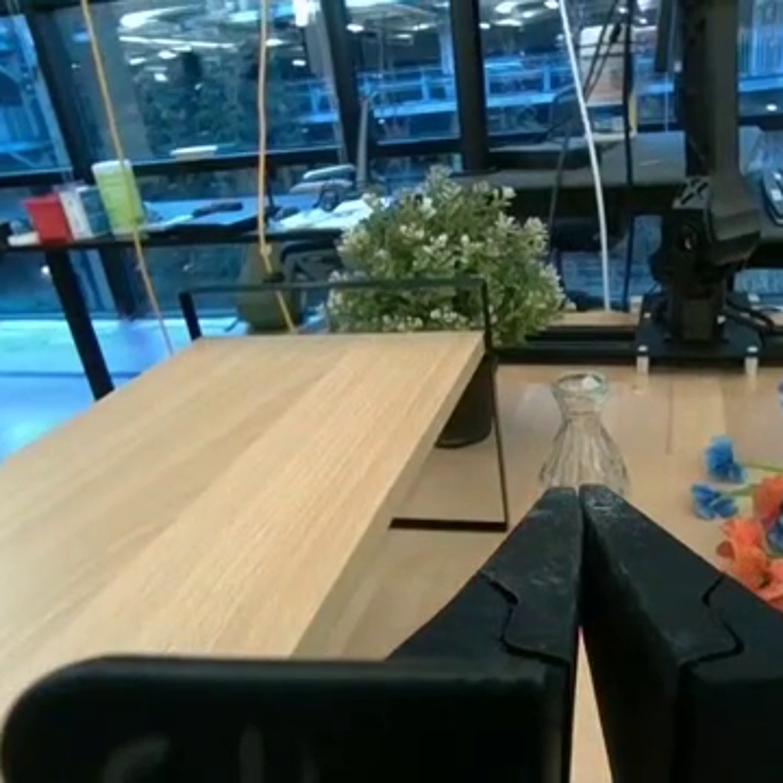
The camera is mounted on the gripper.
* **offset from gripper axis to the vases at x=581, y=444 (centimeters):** 4.3 to the right; 12.5 down
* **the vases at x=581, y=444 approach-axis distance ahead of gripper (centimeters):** 31.5
